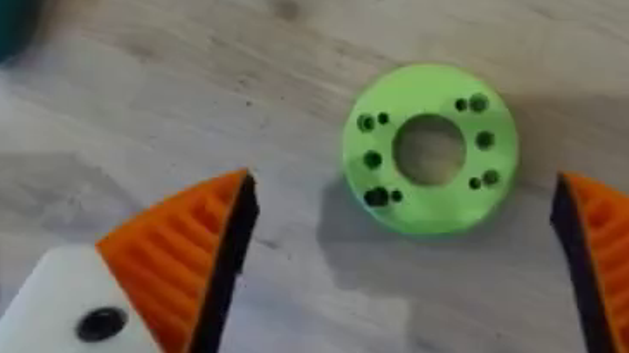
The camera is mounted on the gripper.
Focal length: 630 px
At what distance from the camera does the spot at <493, 49> appear? A rough figure will do. Tell me briefly.
Around 320 millimeters.

At what distance from the camera does the spot at <190, 33> appear? A rough figure will do. Tell me briefly.
Around 358 millimeters.

At what distance from the camera does the spot at <400, 252> appear? A rough figure will do. Tell me briefly.
Around 339 millimeters.

At what distance from the camera does the spot at <562, 61> appear? A rough figure will do. Tell me briefly.
Around 313 millimeters.

